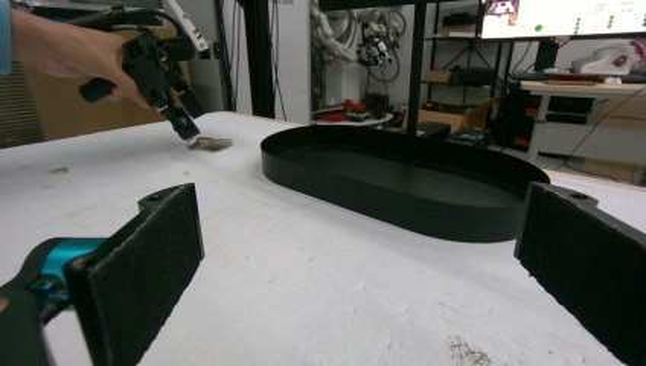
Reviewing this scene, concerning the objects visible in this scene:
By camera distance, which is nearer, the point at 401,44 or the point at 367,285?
the point at 367,285

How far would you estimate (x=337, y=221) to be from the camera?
271 mm

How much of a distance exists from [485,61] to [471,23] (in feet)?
1.10

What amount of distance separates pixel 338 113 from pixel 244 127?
2482 mm

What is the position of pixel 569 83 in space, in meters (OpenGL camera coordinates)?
(0.867, 0.350, -1.156)

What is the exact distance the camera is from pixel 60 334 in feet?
0.56

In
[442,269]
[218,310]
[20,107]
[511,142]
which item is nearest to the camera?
[218,310]

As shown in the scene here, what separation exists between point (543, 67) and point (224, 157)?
1.59 meters

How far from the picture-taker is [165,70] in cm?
42.1

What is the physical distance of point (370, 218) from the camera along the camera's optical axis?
27.3 centimetres

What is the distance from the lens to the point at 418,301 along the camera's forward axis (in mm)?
186

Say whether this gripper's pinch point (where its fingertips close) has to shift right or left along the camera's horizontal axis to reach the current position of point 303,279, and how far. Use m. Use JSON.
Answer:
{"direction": "left", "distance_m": 0.020}

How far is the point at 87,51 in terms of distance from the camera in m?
0.36

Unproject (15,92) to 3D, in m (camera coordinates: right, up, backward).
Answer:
(-1.358, 0.400, -1.458)

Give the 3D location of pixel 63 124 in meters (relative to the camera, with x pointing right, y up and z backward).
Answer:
(-1.226, 0.275, -1.552)

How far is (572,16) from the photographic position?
129.1 centimetres

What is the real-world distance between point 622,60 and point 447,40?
1.61m

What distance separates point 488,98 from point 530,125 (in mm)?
457

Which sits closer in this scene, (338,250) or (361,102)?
(338,250)

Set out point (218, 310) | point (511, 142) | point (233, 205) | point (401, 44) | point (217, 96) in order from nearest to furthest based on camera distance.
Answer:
point (218, 310)
point (233, 205)
point (217, 96)
point (511, 142)
point (401, 44)

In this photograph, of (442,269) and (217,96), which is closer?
(442,269)

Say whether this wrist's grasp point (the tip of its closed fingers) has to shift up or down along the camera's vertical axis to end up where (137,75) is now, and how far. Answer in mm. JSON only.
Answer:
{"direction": "up", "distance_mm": 131}

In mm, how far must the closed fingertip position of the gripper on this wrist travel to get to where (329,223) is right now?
157

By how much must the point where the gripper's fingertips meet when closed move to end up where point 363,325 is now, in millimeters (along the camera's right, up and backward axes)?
(12, -67, -59)

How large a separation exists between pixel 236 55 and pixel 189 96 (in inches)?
64.14

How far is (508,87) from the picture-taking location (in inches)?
94.98

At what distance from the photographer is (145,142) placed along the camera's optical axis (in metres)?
0.50
